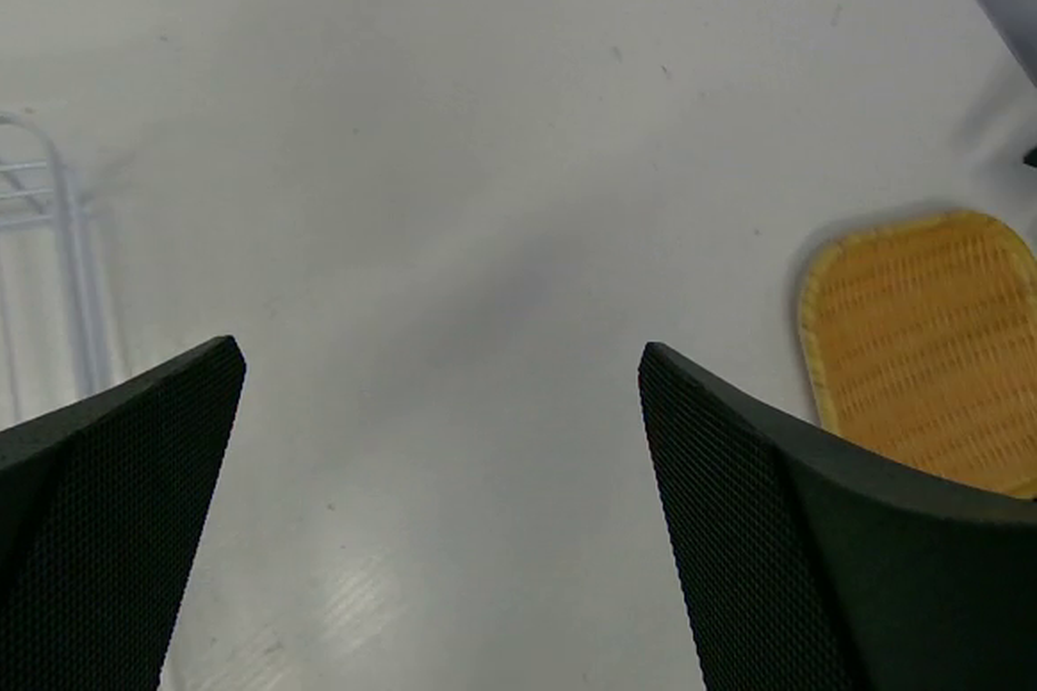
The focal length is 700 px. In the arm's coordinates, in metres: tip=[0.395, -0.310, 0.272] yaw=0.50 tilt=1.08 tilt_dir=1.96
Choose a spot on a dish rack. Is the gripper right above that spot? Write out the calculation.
Dish rack: pixel (0, 335)
Spot straight below the gripper: (360, 378)
Gap right in the image ~ -0.186 m
Gap up in the image ~ 0.017 m
Image right, in the arm's axes = (cos(yaw), sin(yaw)) = (cos(0.50), sin(0.50)) = (0.878, 0.479)
Image up, in the arm's axes = (-sin(yaw), cos(yaw)) = (-0.479, 0.878)
Move = gap right * image right + gap up * image up = -0.186 * (0.878, 0.479) + 0.017 * (-0.479, 0.878) = (-0.171, -0.074) m
Goal = tip + move = (0.395, -0.310) + (-0.171, -0.074) = (0.224, -0.384) m
Distance to move = sqrt((-0.171)**2 + (-0.074)**2) = 0.186 m
Lined up (within 0.02 m)? 0.186 >= 0.02, so no
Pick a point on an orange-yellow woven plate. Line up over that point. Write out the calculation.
Orange-yellow woven plate: pixel (916, 308)
Spot straight below the gripper: (360, 378)
Gap right in the image ~ 0.371 m
Gap up in the image ~ 0.053 m
Image right, in the arm's axes = (cos(yaw), sin(yaw)) = (cos(0.50), sin(0.50)) = (0.878, 0.479)
Image up, in the arm's axes = (-sin(yaw), cos(yaw)) = (-0.479, 0.878)
Move = gap right * image right + gap up * image up = 0.371 * (0.878, 0.479) + 0.053 * (-0.479, 0.878) = (0.300, 0.224) m
Goal = tip + move = (0.395, -0.310) + (0.300, 0.224) = (0.695, -0.086) m
Distance to move = sqrt(0.300**2 + 0.224**2) = 0.374 m
Lined up to begin with (within 0.02 m)? 0.374 >= 0.02, so no
